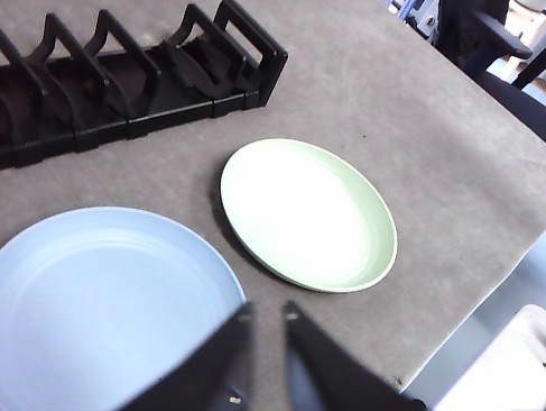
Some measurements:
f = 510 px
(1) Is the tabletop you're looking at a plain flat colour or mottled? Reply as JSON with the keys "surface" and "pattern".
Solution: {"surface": "tabletop", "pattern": "mottled"}
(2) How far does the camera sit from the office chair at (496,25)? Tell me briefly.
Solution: Roughly 148.9 cm from the viewpoint.
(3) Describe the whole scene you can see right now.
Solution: A light blue plate and a pale green plate lie on a mottled grey-brown table, with a black slotted rack behind them. Part of a dark chair shows beyond the table at the top right. Blurry dark gripper fingers are at the bottom of the view.
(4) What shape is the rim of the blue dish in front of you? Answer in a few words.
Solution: Round, like a circle.
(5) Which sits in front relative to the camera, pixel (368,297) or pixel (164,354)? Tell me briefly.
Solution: It's pixel (164,354).
